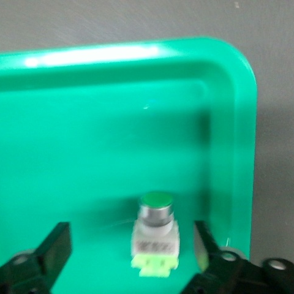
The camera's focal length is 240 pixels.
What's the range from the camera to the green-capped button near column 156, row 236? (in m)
0.186 m.

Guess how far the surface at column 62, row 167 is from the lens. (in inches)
8.0 in, roughly.

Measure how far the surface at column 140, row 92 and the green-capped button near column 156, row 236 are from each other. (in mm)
Best guess: 113 mm.

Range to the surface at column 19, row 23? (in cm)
Maybe 17.7 cm.

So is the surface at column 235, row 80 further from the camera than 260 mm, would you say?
No

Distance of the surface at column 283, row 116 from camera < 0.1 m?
No

